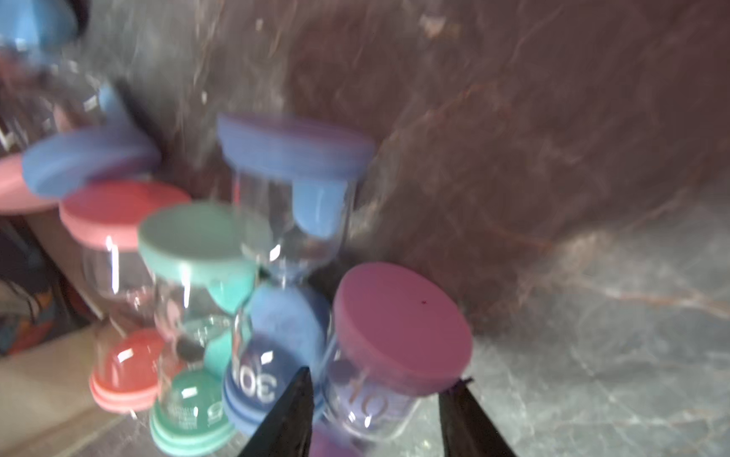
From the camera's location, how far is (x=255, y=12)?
0.102m

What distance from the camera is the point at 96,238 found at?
0.104m

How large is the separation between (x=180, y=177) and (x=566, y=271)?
16.4 cm

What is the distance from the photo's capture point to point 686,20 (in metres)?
0.064

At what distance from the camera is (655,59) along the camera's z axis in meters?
0.068

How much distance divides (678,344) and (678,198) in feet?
0.139

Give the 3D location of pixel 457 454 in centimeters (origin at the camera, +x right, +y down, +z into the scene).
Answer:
(2.6, 5.8, 7.8)

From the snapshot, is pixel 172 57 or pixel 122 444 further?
pixel 122 444

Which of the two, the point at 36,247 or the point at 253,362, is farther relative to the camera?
the point at 36,247

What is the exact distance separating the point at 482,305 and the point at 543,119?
60 mm

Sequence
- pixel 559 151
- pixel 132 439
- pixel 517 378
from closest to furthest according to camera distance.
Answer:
pixel 559 151 → pixel 517 378 → pixel 132 439

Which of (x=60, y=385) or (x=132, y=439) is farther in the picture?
(x=132, y=439)

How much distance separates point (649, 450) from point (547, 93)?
0.116m

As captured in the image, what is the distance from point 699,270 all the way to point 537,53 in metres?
0.071

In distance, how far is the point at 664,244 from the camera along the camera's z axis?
77 mm

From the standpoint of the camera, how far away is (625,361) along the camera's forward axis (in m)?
0.089

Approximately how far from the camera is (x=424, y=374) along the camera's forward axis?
0.248ft

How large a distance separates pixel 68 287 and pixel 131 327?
0.054 m

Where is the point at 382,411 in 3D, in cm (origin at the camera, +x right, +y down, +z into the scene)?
(0.5, 5.0, 8.4)

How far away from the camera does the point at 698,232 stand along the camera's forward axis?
0.074 m

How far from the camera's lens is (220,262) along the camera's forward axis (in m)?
0.093

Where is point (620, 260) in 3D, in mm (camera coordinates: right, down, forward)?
(76, 9, 82)

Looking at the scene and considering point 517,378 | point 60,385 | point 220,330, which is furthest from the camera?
point 60,385
